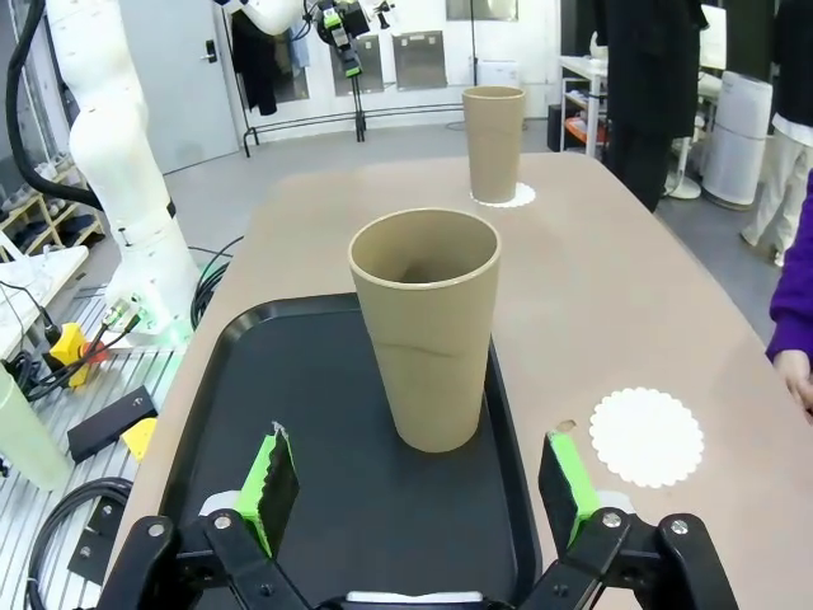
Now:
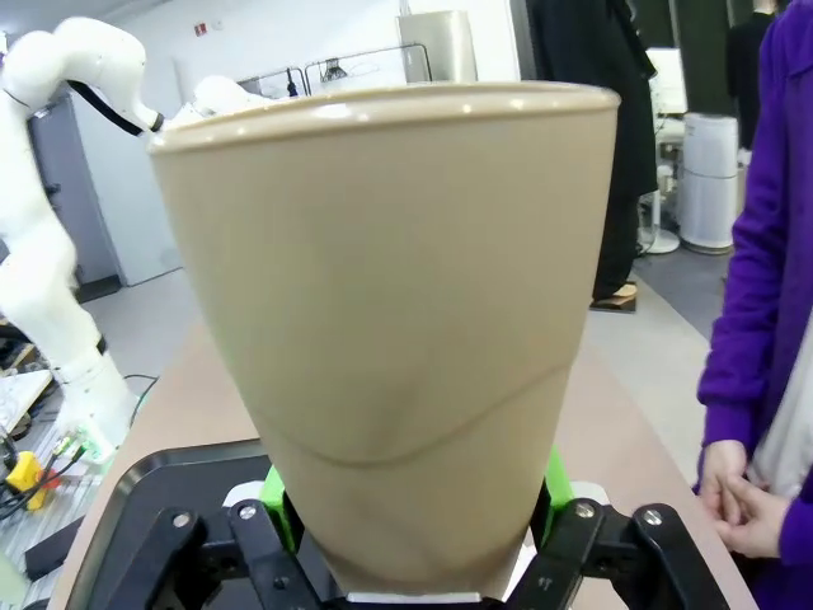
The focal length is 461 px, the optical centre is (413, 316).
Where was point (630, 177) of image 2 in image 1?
[670, 119]
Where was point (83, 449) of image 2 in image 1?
[137, 318]
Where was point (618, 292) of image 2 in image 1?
hidden
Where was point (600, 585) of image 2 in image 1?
[722, 431]
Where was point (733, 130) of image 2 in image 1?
[769, 96]
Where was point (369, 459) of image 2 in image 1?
moved
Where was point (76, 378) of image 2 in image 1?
[142, 239]
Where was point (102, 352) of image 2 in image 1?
[171, 215]
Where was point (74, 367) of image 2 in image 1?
[140, 228]
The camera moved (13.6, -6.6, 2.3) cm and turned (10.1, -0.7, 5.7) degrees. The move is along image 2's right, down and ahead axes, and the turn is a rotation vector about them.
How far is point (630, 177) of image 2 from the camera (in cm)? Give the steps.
Match in image 1: (670, 119)
Lens distortion: too large to triangulate
Estimated depth: about 172.9 cm
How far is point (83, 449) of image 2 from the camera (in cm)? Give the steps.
Match in image 1: (137, 318)
Lens distortion: too large to triangulate
Estimated depth: about 62.4 cm
